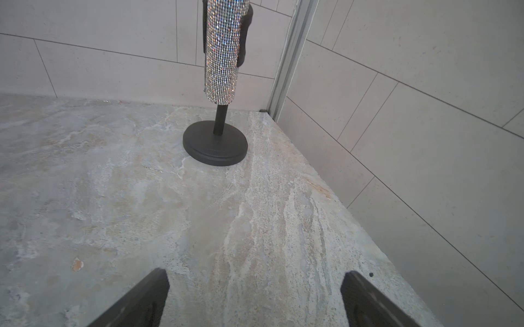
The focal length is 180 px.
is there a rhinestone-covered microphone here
Yes.
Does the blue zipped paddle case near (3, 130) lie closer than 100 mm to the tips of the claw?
This image doesn't seem to have a blue zipped paddle case in it.
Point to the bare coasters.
I can't find the bare coasters in this picture.
